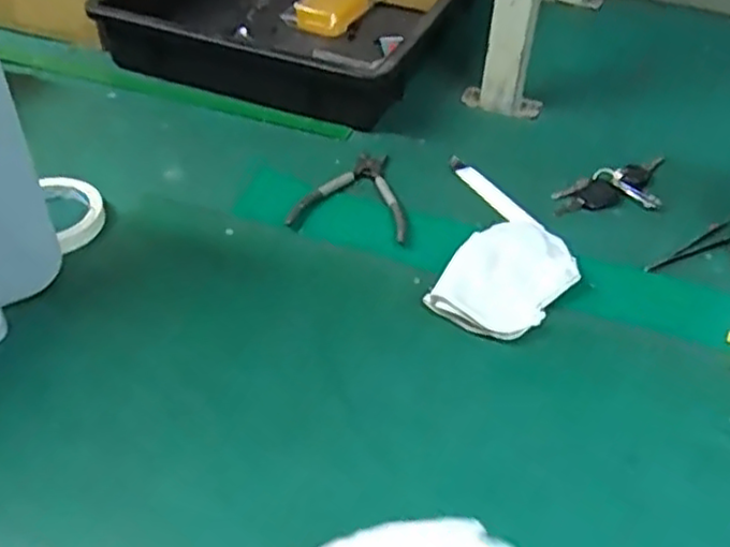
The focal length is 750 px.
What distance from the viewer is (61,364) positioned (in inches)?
20.82

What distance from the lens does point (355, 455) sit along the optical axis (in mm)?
499

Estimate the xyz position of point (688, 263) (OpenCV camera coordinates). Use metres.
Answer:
(0.285, -0.009, 0.657)

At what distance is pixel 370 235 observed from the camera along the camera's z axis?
2.172ft

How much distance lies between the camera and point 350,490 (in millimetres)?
487

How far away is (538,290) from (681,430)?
0.490ft

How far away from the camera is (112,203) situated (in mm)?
675

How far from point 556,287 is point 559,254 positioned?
36mm

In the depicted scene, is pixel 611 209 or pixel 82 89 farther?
pixel 82 89

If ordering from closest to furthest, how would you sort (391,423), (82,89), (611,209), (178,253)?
(391,423)
(178,253)
(611,209)
(82,89)

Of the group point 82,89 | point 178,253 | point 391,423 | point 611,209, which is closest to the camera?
point 391,423

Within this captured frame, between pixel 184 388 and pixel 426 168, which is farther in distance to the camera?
pixel 426 168

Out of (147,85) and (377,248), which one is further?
(147,85)

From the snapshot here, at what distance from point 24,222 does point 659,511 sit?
48.6 cm

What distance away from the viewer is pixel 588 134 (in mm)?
818

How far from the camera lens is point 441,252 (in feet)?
2.12

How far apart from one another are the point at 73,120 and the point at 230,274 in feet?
1.02

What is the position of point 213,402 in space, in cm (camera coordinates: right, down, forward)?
(-10.4, 8.9, 51.3)

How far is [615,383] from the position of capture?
546mm

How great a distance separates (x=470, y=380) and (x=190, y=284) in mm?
233

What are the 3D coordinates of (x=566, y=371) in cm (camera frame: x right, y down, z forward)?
(14.9, 7.3, 55.3)

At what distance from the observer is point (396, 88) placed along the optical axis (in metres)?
0.78

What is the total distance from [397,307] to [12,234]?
29.4 centimetres
